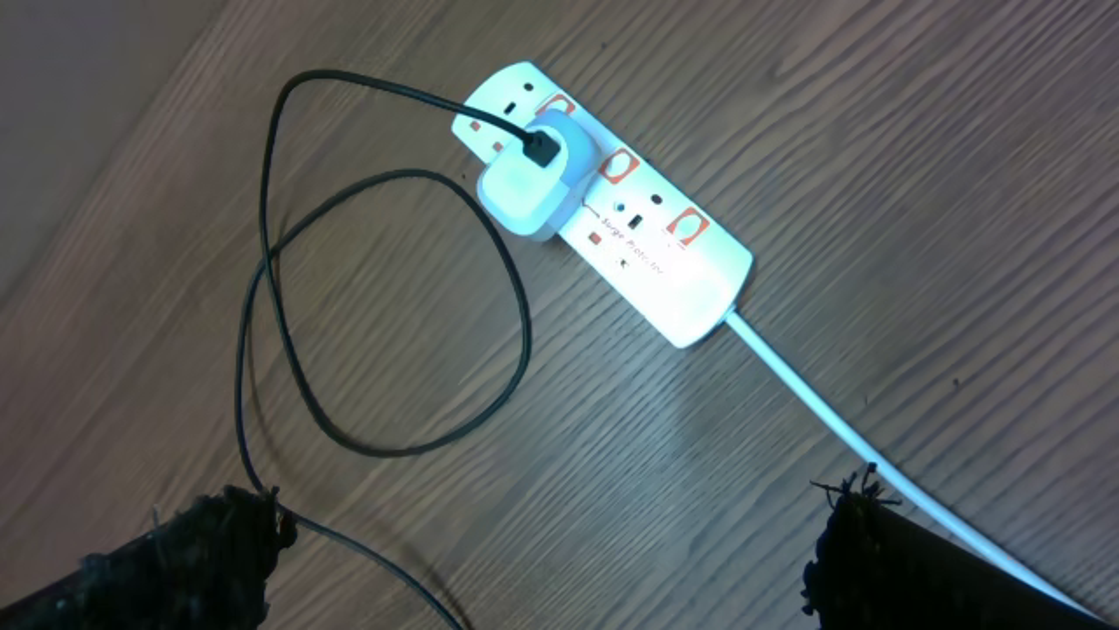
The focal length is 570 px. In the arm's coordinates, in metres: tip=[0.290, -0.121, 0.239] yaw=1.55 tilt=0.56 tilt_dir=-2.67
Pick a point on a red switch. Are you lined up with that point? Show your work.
Red switch: pixel (551, 109)
Where the gripper would land: (677, 396)
Error right in the picture ≈ -0.063 m
Error up in the picture ≈ 0.159 m
Picture right, in the arm's axes = (cos(yaw), sin(yaw)) = (cos(1.55), sin(1.55)) = (0.021, 1.000)
Picture up, in the arm's axes = (-sin(yaw), cos(yaw)) = (-1.000, 0.021)
Move = error right * picture right + error up * picture up = -0.063 * (0.021, 1.000) + 0.159 * (-1.000, 0.021) = (-0.160, -0.060) m
Target = tip + move = (0.290, -0.121) + (-0.160, -0.060) = (0.130, -0.181) m
Distance to move = sqrt((-0.160)^2 + (-0.060)^2) = 0.171 m
Lined up (within 0.02 m)? 0.171 >= 0.02, so no
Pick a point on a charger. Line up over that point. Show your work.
Charger: pixel (527, 333)
Where the gripper would land: (677, 396)
Error right in the picture ≈ -0.094 m
Error up in the picture ≈ 0.037 m
Picture right, in the arm's axes = (cos(yaw), sin(yaw)) = (cos(1.55), sin(1.55)) = (0.021, 1.000)
Picture up, in the arm's axes = (-sin(yaw), cos(yaw)) = (-1.000, 0.021)
Move = error right * picture right + error up * picture up = -0.094 * (0.021, 1.000) + 0.037 * (-1.000, 0.021) = (-0.039, -0.093) m
Target = tip + move = (0.290, -0.121) + (-0.039, -0.093) = (0.251, -0.214) m
Distance to move = sqrt((-0.039)^2 + (-0.093)^2) = 0.101 m
Lined up before moving (within 0.02 m)? 0.101 >= 0.02, so no
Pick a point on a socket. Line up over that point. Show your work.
Socket: pixel (656, 247)
Where the gripper would land: (677, 396)
Error right in the picture ≈ -0.009 m
Error up in the picture ≈ 0.084 m
Picture right, in the arm's axes = (cos(yaw), sin(yaw)) = (cos(1.55), sin(1.55)) = (0.021, 1.000)
Picture up, in the arm's axes = (-sin(yaw), cos(yaw)) = (-1.000, 0.021)
Move = error right * picture right + error up * picture up = -0.009 * (0.021, 1.000) + 0.084 * (-1.000, 0.021) = (-0.084, -0.007) m
Target = tip + move = (0.290, -0.121) + (-0.084, -0.007) = (0.206, -0.128) m
Distance to move = sqrt((-0.084)^2 + (-0.007)^2) = 0.084 m
Lined up before moving (within 0.02 m)? 0.084 >= 0.02, so no
